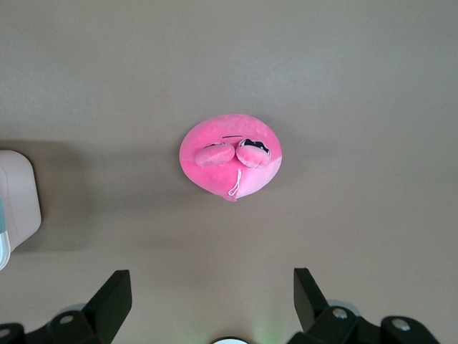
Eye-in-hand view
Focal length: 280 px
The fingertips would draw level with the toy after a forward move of 264 mm.
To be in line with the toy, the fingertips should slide 13 mm to the right.
